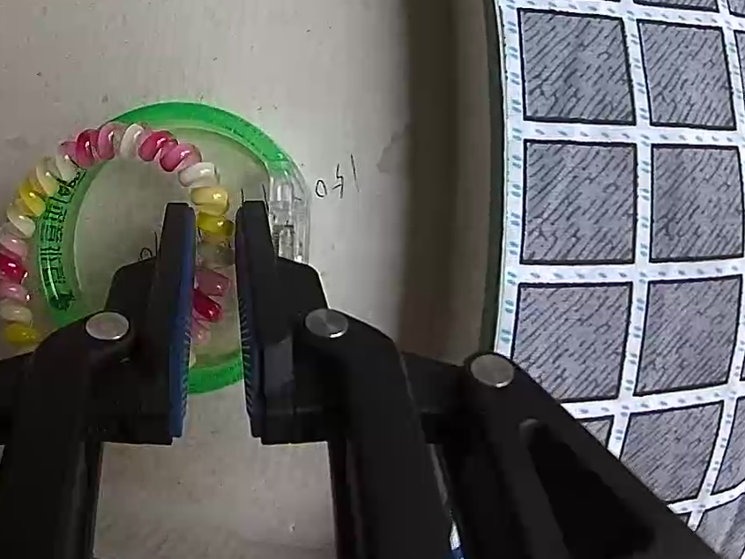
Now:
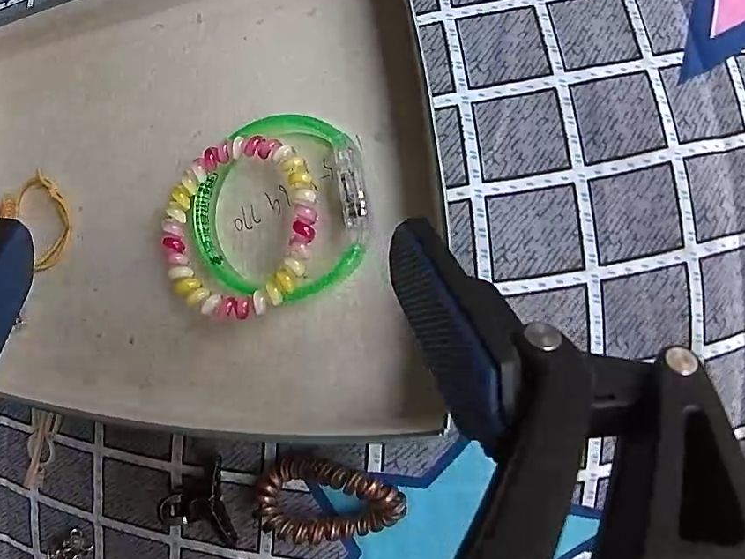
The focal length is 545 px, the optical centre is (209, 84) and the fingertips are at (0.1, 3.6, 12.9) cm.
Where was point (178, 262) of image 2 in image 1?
[12, 296]
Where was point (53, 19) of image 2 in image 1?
out of view
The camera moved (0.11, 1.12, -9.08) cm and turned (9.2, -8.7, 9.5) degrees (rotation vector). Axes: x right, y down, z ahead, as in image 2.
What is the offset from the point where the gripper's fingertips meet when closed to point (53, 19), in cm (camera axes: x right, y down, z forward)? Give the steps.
In image 1: out of view, so can't triangulate
Depth by eye ≈ 31.0 cm
Right of the camera ≈ -9.2 cm
Down from the camera ≈ -3.8 cm
Offset = (right, down, depth) − fingertips = (-9.2, -3.8, 31.0) − (0.1, 3.6, 12.9) = (-9.3, -7.4, 18.1) cm
Would closing now pinch that exact spot? no
